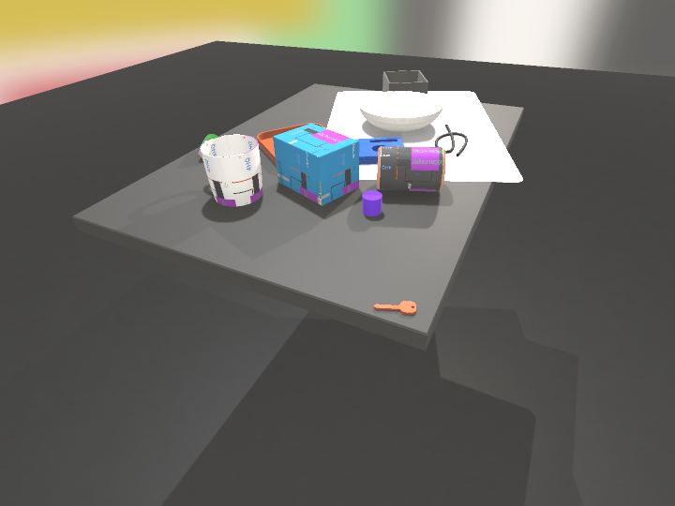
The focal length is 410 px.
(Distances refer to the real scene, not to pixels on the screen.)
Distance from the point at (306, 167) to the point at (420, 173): 186 millimeters
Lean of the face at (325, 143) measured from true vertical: 90°
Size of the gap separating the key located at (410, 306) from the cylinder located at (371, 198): 200 millimeters
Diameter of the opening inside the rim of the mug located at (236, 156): 89 millimeters
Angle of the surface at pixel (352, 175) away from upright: 0°
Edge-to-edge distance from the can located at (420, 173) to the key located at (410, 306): 255 millimeters
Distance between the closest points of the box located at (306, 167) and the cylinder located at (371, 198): 54 millimeters
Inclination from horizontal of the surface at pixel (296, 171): 90°
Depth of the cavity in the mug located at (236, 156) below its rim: 82 millimeters
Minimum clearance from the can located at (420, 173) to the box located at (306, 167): 32 millimeters
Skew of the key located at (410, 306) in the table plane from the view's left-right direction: 5°
